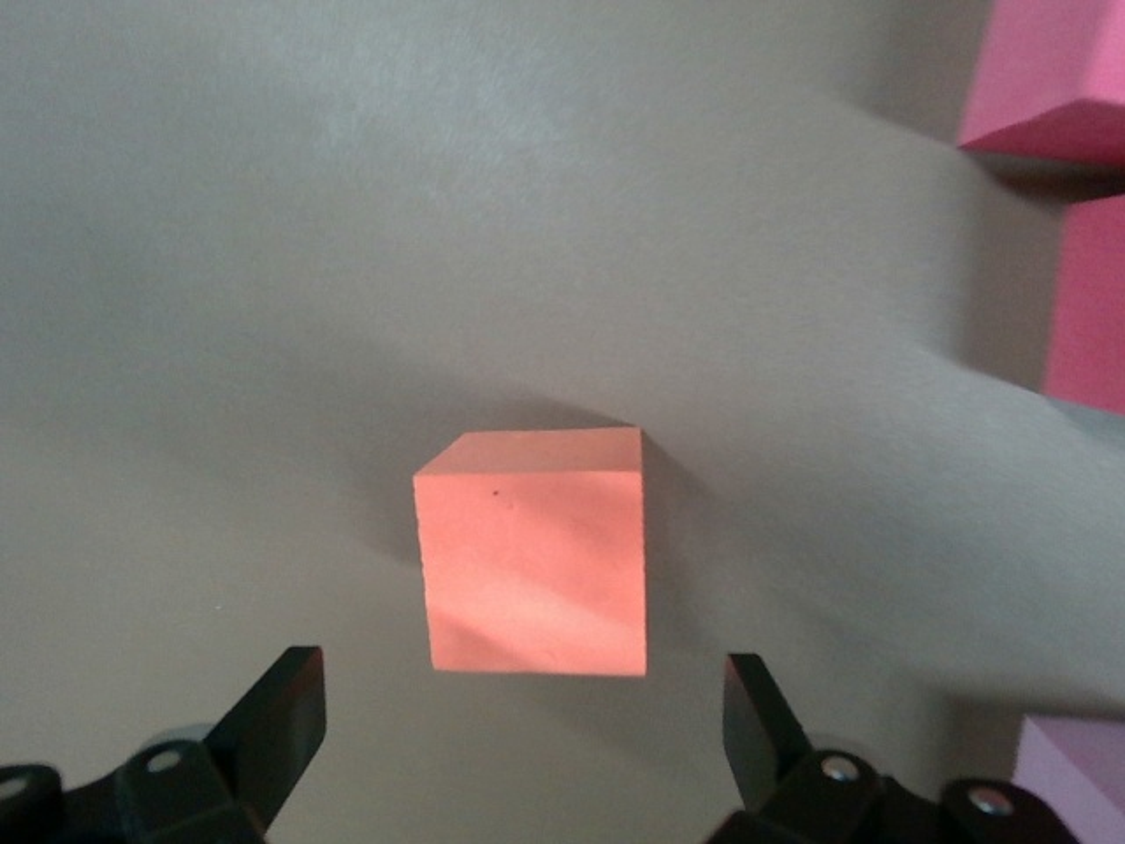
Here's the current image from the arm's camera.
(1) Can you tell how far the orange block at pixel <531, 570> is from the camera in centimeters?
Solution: The depth is 18.6 cm.
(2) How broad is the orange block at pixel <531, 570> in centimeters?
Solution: About 6.1 cm, judging by the image.
